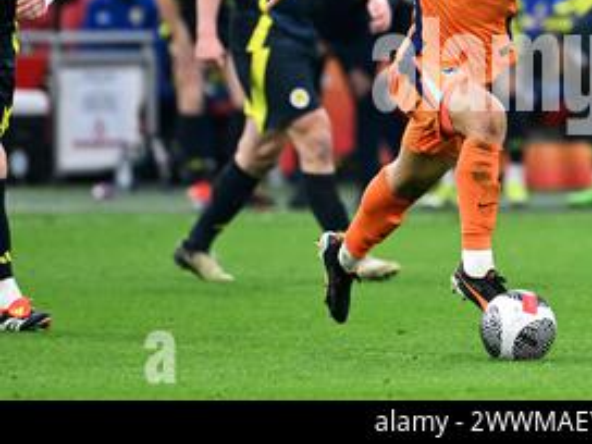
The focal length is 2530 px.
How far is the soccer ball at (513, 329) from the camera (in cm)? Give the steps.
Edges: (479, 324), (557, 324)
True size ≈ 30.3 cm
Apparent size = 557 - 479 = 78 px
Depth = focal length · true size / apparent size = 2530 · 30.3 / 78 = 982.8 cm
